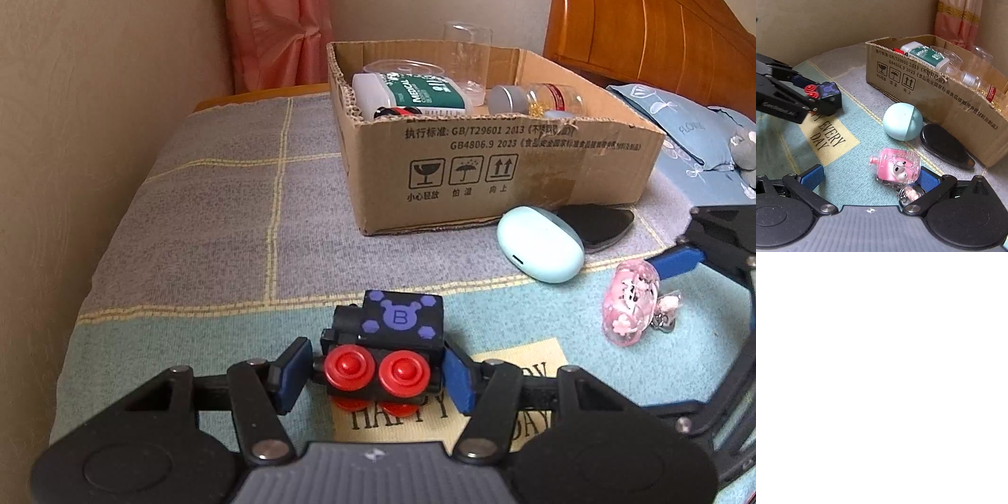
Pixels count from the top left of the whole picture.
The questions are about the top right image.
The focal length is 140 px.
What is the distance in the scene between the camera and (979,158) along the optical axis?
0.16 meters

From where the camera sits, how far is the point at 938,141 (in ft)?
0.57

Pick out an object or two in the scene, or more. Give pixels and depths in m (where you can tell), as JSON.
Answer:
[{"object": "flat black case", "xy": [945, 145], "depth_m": 0.170}, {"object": "pink clear keychain case", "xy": [895, 166]}, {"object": "cardboard box", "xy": [943, 93], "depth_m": 0.159}, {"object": "mint egg-shaped case", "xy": [903, 121], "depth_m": 0.175}]

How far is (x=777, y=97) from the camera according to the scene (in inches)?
4.13

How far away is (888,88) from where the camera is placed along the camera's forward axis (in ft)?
0.73

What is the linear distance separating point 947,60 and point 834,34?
345 millimetres

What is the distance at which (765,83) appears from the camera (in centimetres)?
10.6

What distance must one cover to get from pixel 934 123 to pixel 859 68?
0.630 ft

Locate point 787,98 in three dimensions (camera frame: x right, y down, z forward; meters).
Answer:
(-0.094, -0.029, 0.121)

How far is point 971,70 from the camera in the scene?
304 millimetres

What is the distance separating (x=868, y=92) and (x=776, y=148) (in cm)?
16.7

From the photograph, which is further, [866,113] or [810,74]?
[810,74]

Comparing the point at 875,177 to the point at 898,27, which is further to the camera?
the point at 898,27

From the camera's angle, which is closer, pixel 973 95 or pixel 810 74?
pixel 973 95

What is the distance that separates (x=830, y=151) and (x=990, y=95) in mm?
251

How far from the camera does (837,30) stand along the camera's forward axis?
36.7 centimetres

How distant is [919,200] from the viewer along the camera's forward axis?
0.06 metres

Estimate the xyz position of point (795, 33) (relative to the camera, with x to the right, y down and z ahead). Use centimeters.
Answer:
(-22.7, -25.7, 28.2)
